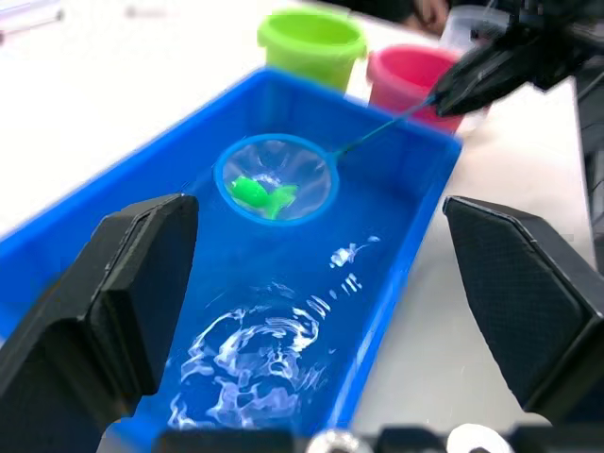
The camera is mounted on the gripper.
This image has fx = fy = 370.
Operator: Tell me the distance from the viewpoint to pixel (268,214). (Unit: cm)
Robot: Its depth is about 24.7 centimetres.
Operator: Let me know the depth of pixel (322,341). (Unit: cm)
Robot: 21.4 centimetres, roughly.
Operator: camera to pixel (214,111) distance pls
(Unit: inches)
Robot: It's about 10.7 inches away.
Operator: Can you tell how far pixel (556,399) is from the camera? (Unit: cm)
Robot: 6.2 centimetres from the camera.
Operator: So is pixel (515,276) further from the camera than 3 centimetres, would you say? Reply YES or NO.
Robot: YES
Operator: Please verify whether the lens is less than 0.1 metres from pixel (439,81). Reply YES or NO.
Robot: NO
